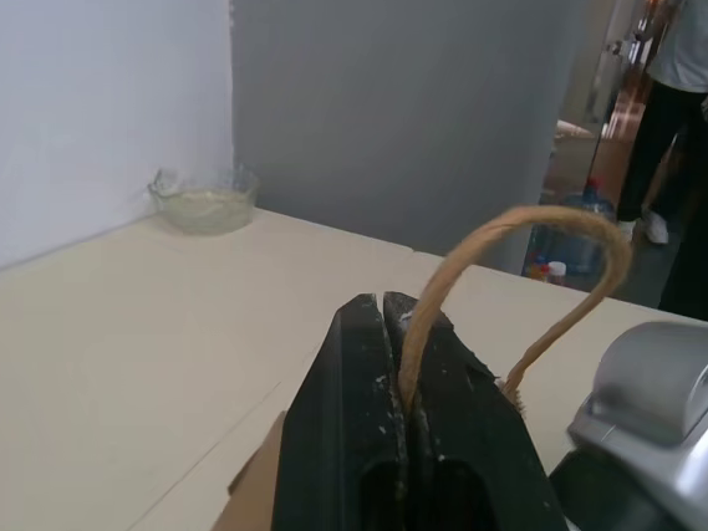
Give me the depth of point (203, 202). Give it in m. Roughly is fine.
Approximately 0.74 m.
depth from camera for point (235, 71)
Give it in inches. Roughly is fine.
Approximately 34 in.
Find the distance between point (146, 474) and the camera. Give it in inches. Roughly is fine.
Approximately 13 in.
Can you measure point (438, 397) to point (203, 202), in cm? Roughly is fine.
Approximately 73 cm.
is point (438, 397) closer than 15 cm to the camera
Yes.
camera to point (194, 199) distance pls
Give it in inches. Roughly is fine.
Approximately 30 in.
